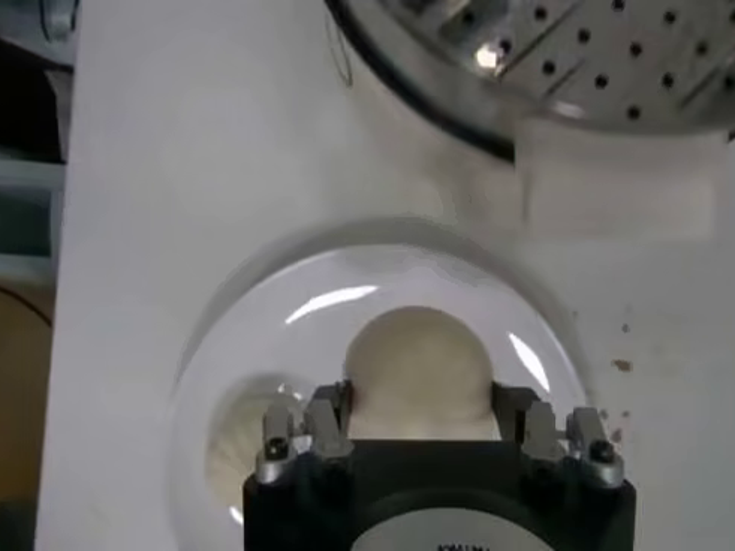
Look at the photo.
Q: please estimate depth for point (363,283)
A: 36.6cm
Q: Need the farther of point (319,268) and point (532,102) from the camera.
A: Point (319,268)
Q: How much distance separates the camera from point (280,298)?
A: 36.3cm
